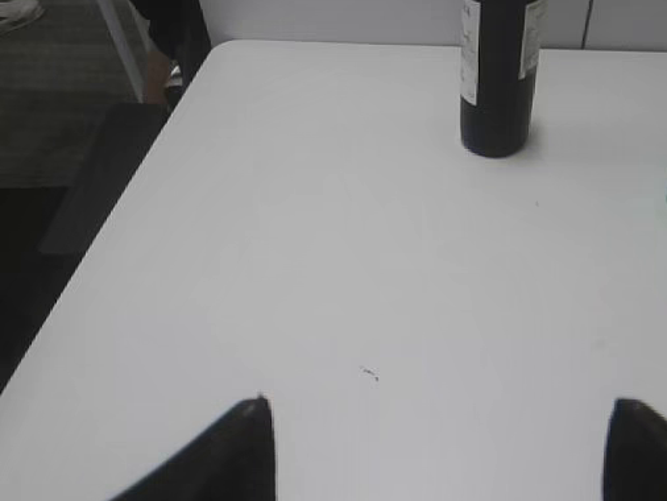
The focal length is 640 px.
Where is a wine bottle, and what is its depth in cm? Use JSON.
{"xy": [502, 7], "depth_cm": 43.2}
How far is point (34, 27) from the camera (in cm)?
215.3
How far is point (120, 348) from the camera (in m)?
0.39
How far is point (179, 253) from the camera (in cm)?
44.4
